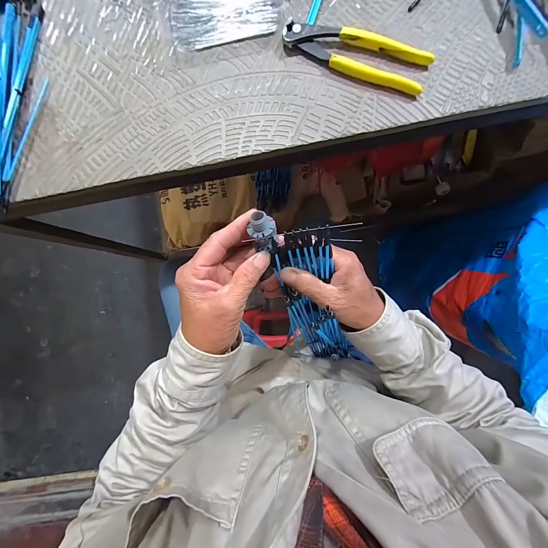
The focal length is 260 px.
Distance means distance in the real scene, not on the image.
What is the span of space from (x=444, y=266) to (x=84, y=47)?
793 mm

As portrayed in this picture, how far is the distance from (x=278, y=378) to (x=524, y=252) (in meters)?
0.426

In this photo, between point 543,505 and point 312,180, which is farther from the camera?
point 312,180

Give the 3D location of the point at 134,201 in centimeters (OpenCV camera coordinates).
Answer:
(-56.1, -29.4, 104.2)

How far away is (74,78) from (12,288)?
45.43 inches

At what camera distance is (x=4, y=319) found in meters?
1.062

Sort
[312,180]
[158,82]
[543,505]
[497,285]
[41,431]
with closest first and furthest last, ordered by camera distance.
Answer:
[543,505]
[158,82]
[497,285]
[312,180]
[41,431]

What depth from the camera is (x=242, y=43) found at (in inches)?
12.06

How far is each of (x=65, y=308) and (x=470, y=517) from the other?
49.42 inches

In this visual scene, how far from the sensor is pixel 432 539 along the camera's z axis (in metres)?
0.128

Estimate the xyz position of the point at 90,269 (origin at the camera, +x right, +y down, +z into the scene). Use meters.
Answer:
(-0.729, -0.018, 1.028)

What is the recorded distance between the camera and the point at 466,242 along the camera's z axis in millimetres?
622

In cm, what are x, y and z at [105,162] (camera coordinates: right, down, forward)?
(-20.0, -13.3, 30.8)

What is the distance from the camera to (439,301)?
0.634 metres

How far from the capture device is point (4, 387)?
1.057m

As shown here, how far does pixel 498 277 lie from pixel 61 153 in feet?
2.363

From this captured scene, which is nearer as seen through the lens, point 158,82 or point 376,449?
point 376,449

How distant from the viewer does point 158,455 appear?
9.50 inches

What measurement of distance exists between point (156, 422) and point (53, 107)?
383mm

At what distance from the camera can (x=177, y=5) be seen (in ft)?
1.021

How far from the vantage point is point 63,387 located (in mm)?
1061

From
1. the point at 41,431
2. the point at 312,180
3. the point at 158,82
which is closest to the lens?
the point at 158,82

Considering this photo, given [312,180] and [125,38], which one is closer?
[125,38]
